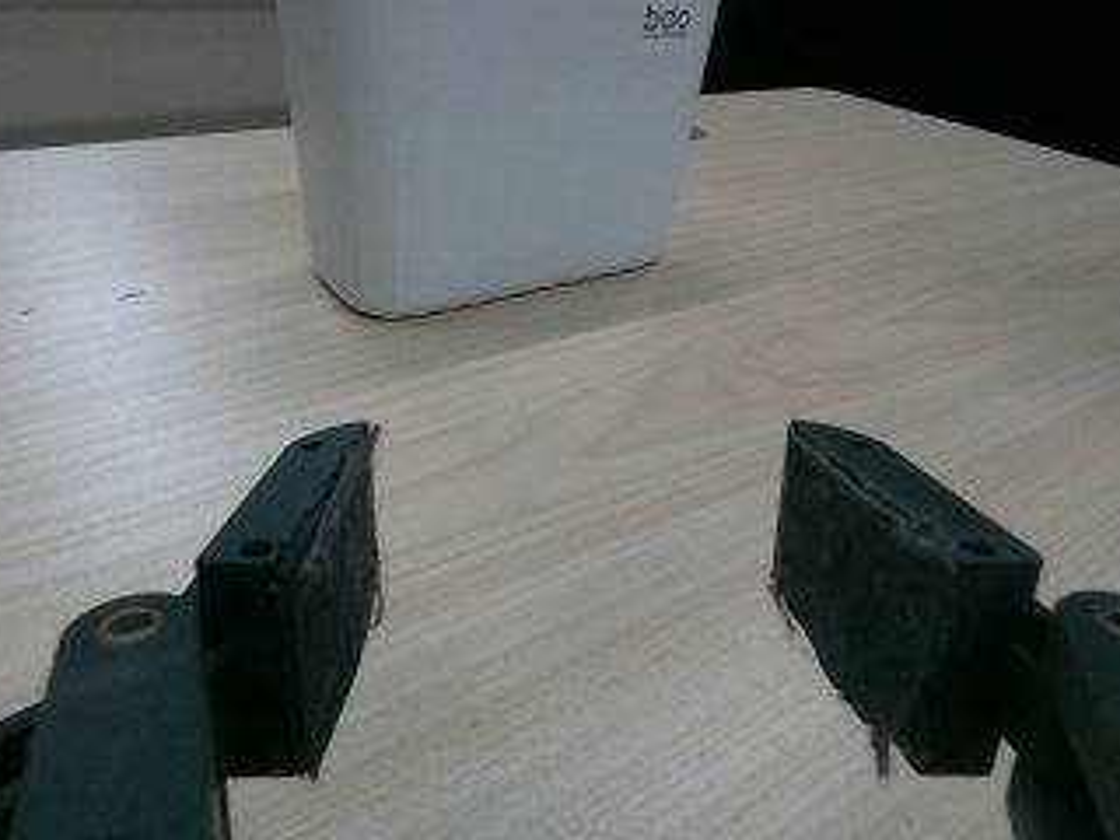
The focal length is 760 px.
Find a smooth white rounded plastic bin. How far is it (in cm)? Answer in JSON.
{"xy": [495, 113], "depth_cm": 23.6}
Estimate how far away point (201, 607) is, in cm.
6.9
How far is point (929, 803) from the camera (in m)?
0.13
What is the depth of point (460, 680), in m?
0.15
